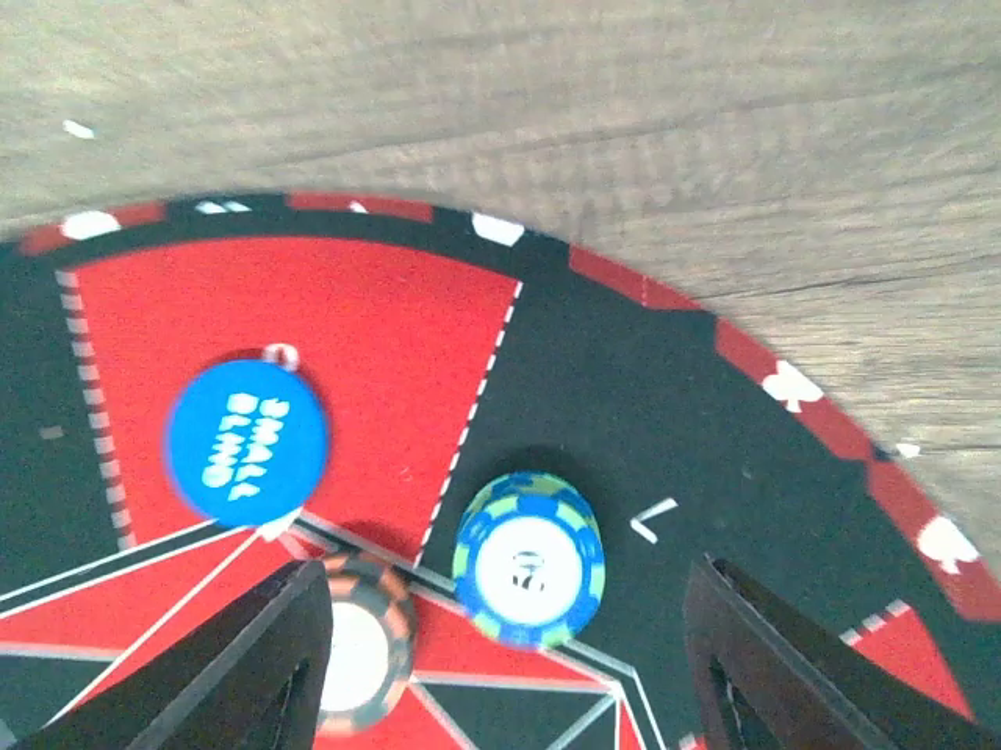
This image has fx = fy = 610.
Prompt: Teleop here, how wide is the blue disc at pixel 247,438 so I can set the jaws? (in centimeters)
Response: 4.9

Prompt: Wider than 3 cm? I mean the chip at pixel 529,558.
Response: Yep.

